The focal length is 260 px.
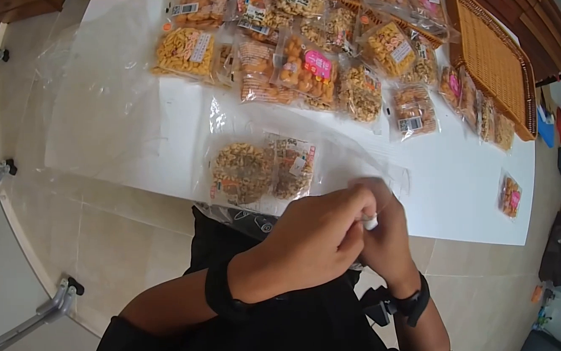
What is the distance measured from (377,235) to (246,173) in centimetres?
17.8

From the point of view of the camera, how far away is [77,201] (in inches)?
39.23

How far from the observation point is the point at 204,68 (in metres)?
0.30

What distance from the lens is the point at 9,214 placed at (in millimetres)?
910

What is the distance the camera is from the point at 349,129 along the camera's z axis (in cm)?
37.3

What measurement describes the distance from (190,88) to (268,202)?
0.20 m

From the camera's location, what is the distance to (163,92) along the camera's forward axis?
1.124ft

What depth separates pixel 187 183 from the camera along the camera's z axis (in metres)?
0.35

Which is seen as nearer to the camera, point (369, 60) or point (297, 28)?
point (297, 28)

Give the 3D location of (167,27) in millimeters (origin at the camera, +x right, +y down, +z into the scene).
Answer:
(-144, -206, 291)

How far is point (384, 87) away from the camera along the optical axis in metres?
0.38

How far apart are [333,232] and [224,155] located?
0.586 feet

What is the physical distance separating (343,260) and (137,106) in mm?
342

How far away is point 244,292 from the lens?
0.734 ft

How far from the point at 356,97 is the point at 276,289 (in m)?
0.26

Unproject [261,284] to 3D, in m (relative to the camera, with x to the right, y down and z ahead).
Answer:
(-0.013, 0.098, 0.221)

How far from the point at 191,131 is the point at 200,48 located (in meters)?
0.12

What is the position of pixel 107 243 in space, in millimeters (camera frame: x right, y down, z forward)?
(-807, 336, 1010)

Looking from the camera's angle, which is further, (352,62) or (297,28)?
(352,62)

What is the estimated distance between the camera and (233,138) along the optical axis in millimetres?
350
